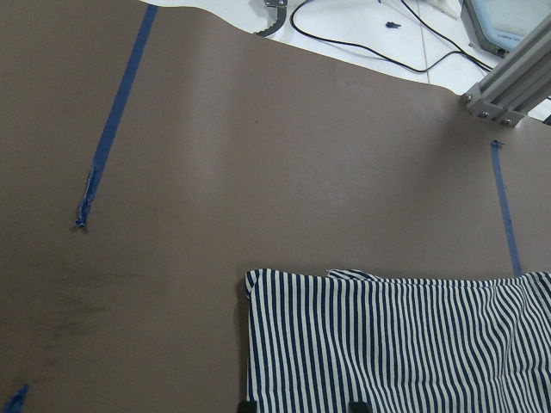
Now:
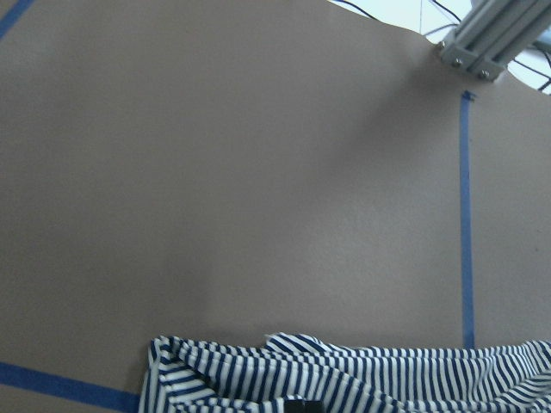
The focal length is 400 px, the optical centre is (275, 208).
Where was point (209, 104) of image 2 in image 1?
[289, 190]
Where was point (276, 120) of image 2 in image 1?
[346, 195]
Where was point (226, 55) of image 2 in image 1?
[292, 138]
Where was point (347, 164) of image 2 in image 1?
[412, 228]
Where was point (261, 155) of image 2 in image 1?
[341, 232]
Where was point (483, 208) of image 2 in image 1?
[526, 250]
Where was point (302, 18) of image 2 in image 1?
[346, 89]
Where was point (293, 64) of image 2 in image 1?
[348, 138]
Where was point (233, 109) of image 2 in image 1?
[310, 192]
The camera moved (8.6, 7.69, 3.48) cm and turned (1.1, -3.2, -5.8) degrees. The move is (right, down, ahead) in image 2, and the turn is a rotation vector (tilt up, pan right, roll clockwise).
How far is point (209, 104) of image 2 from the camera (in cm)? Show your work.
Match in image 1: (289, 190)
Lens distortion: small
With the camera's turn undone = (289, 190) rotated by (-1.1, 3.2, 5.8) degrees = (313, 200)
Parallax in x = 313 - 209 = 104 px
Pixels from centre = 313 - 275 = 38 px
Depth = (focal length · move right - pixels from centre · move ahead) / parallax = (400 · 8.6 - 38 · 3.48) / 104 = (3440 - 132.24) / 104 = 3307.76 / 104 = 31.8 cm
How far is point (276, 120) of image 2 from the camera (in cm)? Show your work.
Match in image 1: (346, 195)
Lens distortion: small
With the camera's turn undone = (346, 195) rotated by (-1.1, 3.2, 5.8) degrees = (370, 211)
Parallax in x = 370 - 276 = 94 px
Pixels from centre = 370 - 275 = 95 px
Depth = (focal length · move right - pixels from centre · move ahead) / parallax = (400 · 8.6 - 95 · 3.48) / 94 = (3440 - 330.6) / 94 = 3109.4 / 94 = 33.1 cm
